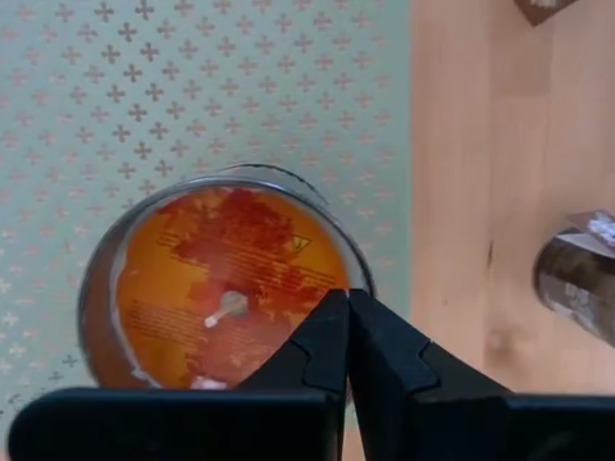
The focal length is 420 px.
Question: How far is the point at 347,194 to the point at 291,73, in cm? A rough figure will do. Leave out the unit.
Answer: 10

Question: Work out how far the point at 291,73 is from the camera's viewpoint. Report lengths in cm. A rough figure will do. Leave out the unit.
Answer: 30

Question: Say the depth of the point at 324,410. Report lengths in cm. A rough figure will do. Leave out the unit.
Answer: 3

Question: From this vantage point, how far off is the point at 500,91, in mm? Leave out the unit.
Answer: 313

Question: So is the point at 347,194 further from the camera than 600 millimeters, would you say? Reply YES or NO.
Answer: NO

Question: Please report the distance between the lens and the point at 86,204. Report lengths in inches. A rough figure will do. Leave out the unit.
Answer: 12

